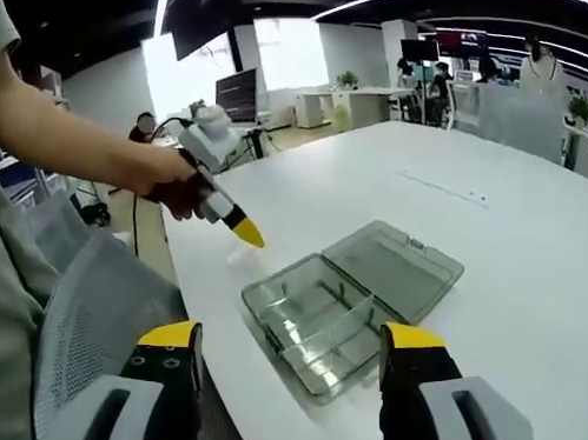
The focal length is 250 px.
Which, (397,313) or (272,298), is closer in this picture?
(397,313)

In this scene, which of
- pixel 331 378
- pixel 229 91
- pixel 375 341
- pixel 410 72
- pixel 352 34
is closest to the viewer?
pixel 331 378

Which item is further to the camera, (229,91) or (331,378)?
(229,91)

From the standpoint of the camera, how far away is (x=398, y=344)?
0.09 meters

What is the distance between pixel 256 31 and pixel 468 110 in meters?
4.26

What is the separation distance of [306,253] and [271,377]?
0.21 metres

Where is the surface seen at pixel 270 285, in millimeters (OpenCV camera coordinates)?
(-29, 83, 308)

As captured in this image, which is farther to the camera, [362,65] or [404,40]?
[362,65]

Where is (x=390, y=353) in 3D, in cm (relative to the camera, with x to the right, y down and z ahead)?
(3.8, 5.2, 8.1)

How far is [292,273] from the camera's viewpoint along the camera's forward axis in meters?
0.32

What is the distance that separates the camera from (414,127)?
3.484ft

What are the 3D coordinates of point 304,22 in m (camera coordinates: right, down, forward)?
(0.290, -4.291, 4.151)

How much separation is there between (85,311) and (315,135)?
431.9 cm

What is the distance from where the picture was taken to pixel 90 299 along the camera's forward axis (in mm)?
195

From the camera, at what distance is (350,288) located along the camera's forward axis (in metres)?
0.29

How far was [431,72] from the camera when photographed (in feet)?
10.07

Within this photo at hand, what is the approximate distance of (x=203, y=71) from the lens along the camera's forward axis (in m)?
3.60

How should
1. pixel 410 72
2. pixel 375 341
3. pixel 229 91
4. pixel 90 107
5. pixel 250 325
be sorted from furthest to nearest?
pixel 410 72, pixel 90 107, pixel 229 91, pixel 250 325, pixel 375 341

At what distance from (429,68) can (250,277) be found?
434.9cm

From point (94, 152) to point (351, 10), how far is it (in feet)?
20.18

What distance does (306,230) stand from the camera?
0.47 metres

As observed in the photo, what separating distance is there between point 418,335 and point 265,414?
0.641 ft

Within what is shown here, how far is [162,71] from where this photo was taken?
3272 mm
